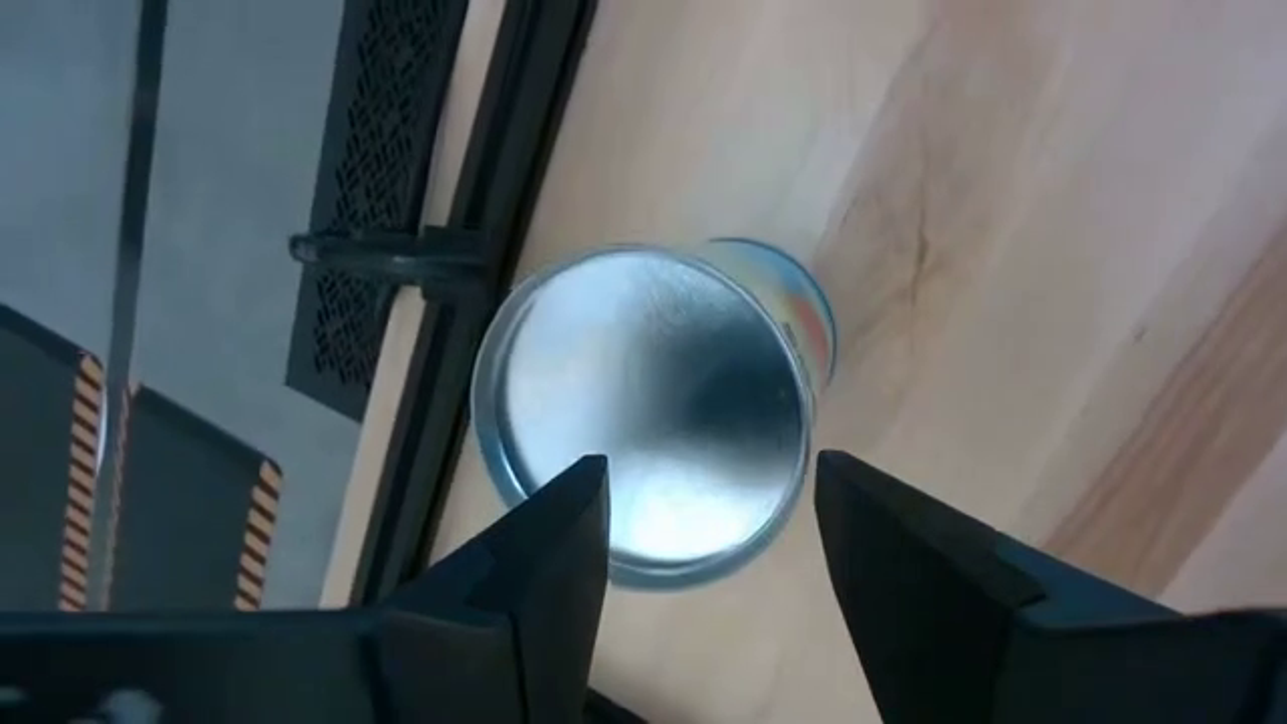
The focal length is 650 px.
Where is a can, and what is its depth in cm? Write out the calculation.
Location: (654, 363)
Edge pixels: (652, 246), (652, 588)
Apparent span = 588 − 246 = 342 px
True span ≈ 6.8 cm
Distance from the camera = focal length × true span ÷ apparent span = 650 × 6.8 ÷ 342 = 12.9 cm
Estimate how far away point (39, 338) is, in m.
1.634
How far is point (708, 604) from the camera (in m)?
0.235
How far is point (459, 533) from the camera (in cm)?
26.5
